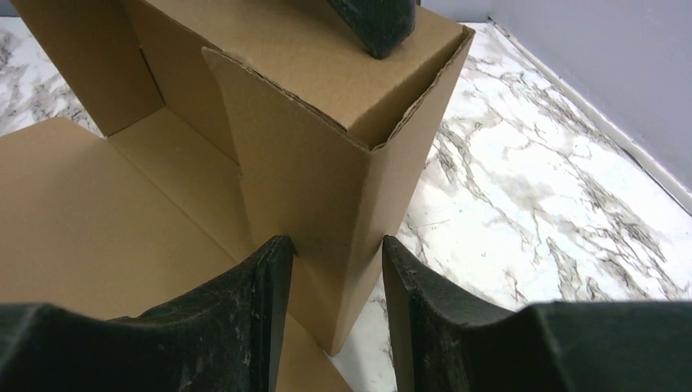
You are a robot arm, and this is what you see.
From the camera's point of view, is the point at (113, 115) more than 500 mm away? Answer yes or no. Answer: No.
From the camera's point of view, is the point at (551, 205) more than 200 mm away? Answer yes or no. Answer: Yes.
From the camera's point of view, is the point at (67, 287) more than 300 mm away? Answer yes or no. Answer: No.
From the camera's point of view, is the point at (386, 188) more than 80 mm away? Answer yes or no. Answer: Yes.
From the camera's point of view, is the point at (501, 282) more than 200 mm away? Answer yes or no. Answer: Yes.
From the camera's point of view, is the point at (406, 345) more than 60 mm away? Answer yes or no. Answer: Yes.
